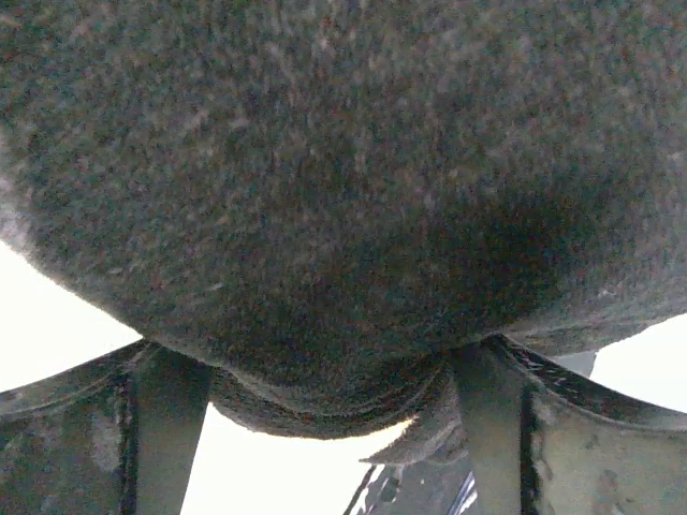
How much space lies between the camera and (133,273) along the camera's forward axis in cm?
7.8

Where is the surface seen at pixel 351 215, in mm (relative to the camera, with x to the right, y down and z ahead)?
(1, -7, 76)

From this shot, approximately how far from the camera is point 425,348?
0.326ft

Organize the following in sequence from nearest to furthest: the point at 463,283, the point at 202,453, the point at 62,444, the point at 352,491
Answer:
the point at 62,444
the point at 463,283
the point at 202,453
the point at 352,491

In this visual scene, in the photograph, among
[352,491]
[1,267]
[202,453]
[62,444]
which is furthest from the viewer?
[352,491]

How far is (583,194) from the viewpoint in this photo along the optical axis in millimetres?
81

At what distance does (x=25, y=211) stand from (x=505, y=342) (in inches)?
3.80

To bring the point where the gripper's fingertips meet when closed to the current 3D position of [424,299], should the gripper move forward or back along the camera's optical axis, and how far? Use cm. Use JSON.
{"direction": "back", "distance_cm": 6.2}

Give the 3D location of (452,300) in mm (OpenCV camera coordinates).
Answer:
(21, 8, 89)

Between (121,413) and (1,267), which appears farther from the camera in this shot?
(1,267)

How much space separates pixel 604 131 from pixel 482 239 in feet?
0.09

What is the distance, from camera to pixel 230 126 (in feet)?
0.22

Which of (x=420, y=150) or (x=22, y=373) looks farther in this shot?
(x=22, y=373)

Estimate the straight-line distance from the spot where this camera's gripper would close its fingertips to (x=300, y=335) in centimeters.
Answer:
6.0

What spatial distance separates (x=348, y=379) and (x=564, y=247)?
0.05 meters

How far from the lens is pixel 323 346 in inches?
3.59

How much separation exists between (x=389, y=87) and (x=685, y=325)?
1.326 feet

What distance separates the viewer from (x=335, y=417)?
12.8 cm

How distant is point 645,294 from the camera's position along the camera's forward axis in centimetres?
9.7

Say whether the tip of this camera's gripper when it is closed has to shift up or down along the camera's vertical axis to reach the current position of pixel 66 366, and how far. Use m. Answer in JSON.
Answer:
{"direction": "down", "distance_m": 0.027}

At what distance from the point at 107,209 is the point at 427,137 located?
1.99 inches

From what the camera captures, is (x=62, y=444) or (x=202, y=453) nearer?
(x=62, y=444)

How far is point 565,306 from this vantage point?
0.09 m

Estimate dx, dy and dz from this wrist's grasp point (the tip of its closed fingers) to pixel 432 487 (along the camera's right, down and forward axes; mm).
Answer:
(54, 114, 115)

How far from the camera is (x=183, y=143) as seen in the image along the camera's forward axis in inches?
2.68

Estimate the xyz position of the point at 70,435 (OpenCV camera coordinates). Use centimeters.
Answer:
(-3.9, 2.5, 6.6)

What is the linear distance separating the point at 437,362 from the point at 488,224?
4.9cm
